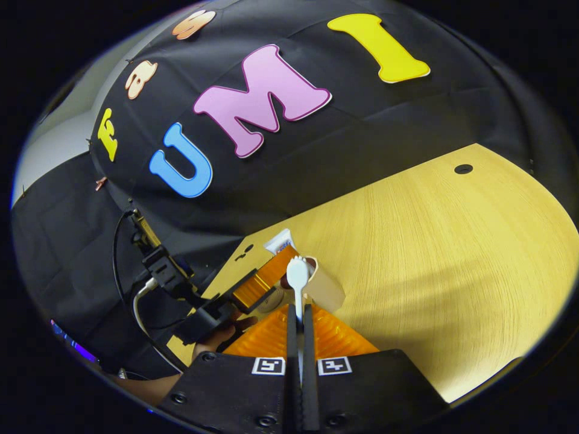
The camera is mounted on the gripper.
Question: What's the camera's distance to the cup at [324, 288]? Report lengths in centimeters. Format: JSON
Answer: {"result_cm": 26.5}

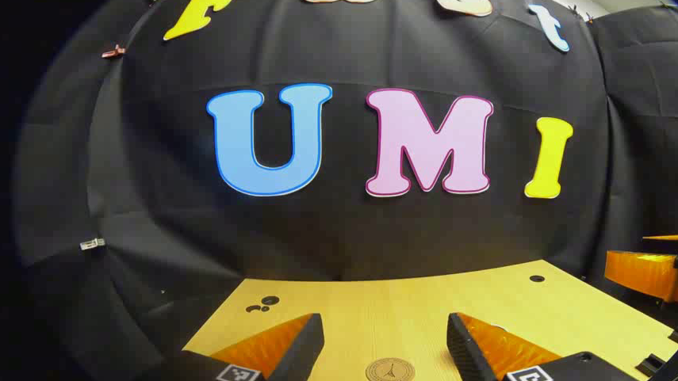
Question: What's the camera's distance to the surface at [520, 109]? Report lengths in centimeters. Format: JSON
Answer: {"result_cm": 58.6}

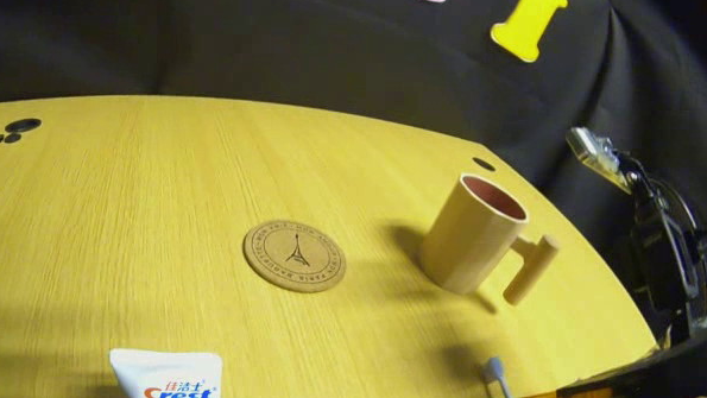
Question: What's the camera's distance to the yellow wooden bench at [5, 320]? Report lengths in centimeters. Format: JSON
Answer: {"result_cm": 15.6}

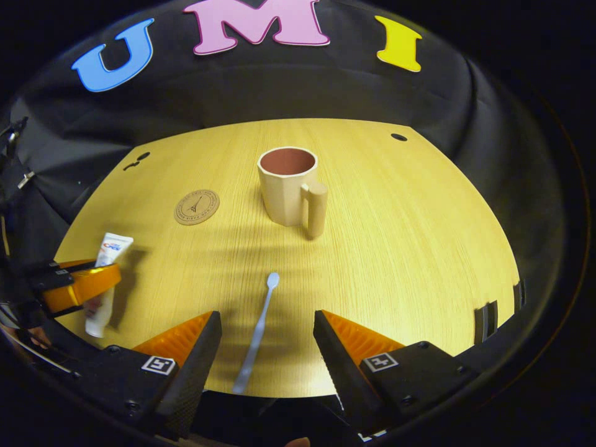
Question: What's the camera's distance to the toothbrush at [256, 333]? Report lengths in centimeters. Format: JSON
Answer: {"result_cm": 19.2}

